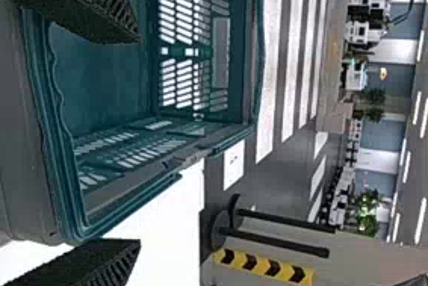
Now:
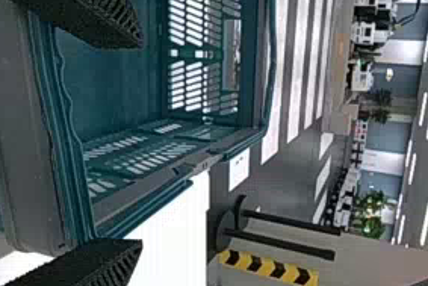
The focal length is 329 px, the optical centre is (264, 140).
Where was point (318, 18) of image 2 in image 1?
[312, 18]
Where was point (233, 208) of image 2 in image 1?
[228, 207]
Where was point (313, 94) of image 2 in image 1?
[308, 93]
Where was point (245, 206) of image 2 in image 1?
[240, 205]
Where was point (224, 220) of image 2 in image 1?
[218, 219]
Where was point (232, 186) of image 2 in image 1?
[226, 186]
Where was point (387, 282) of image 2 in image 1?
[382, 279]
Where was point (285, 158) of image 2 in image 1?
[279, 157]
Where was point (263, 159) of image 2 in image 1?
[258, 159]
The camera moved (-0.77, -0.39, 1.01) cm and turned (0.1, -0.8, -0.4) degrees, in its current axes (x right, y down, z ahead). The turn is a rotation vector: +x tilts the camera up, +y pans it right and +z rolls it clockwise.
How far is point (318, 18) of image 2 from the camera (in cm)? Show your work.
In image 1: (312, 18)
Lens distortion: small
With the camera's turn undone = (312, 18) rotated by (-0.1, 0.8, 0.4) degrees = (318, 19)
Shift in y = 19 − 18 = 1 px, too small to triangulate
Depth by eye ≈ 438.4 cm
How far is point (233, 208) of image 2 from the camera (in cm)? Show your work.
In image 1: (228, 207)
Lens distortion: small
With the camera's turn undone = (228, 207) rotated by (-0.1, 0.8, 0.4) degrees = (232, 207)
Shift in x = 232 − 233 = -1 px, too small to triangulate
Depth by eye ≈ 265.6 cm
